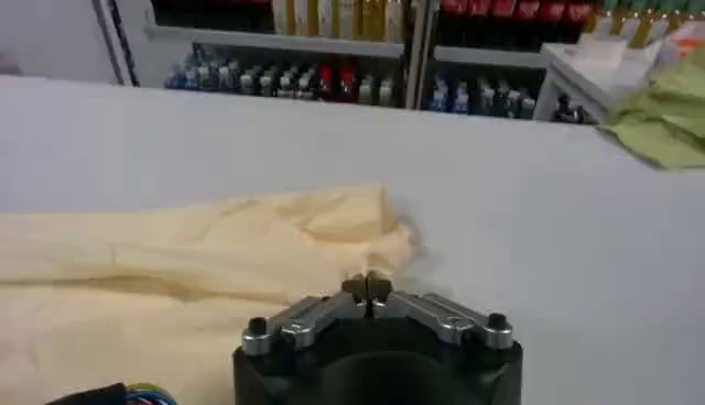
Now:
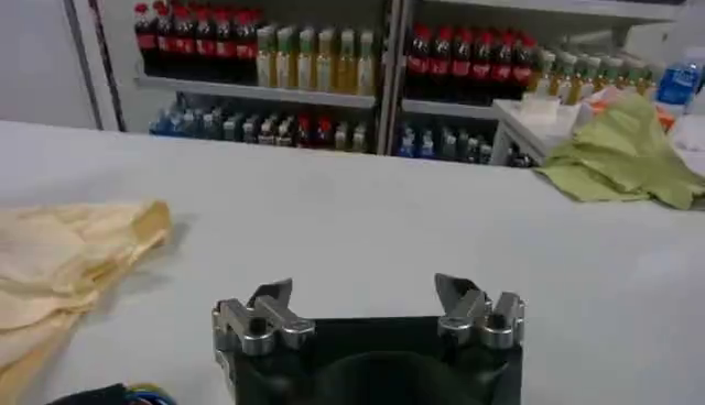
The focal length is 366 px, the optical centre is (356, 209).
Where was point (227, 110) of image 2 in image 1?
[244, 62]
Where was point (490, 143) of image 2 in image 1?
[535, 96]
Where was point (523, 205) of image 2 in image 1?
[587, 172]
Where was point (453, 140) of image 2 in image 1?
[491, 93]
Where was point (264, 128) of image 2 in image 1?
[284, 81]
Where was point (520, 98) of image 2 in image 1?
[576, 41]
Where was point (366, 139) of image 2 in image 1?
[393, 92]
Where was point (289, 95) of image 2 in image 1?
[309, 43]
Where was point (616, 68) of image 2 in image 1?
[698, 1]
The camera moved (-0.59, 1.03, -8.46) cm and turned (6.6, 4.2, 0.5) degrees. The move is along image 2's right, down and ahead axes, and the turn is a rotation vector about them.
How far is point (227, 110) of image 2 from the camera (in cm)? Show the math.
Match in image 1: (244, 62)
Lens distortion: small
With the camera's turn undone = (244, 62) rotated by (-6.6, -4.2, -0.5) degrees = (218, 107)
Disparity in x = 218 - 227 = -9 px, too small to triangulate
Depth ~ 151.2 cm
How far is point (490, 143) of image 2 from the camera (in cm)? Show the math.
Match in image 1: (535, 96)
Lens distortion: small
With the camera's turn undone = (535, 96) rotated by (-6.6, -4.2, -0.5) degrees = (498, 142)
Disparity in x = 498 - 490 = 8 px, too small to triangulate
Depth ~ 139.3 cm
